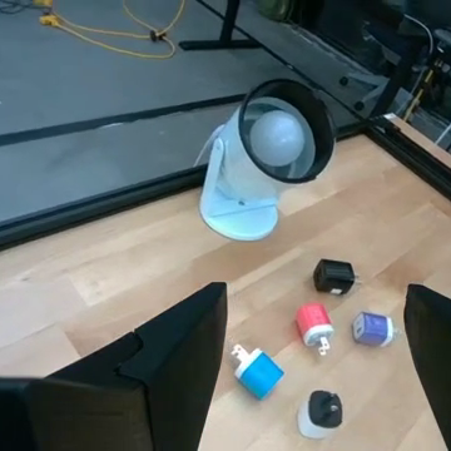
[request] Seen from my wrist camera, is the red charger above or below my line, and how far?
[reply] Down by 18.6 centimetres
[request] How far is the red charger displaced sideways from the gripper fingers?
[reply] Right by 3.0 centimetres
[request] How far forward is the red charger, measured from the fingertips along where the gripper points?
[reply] 26.3 centimetres
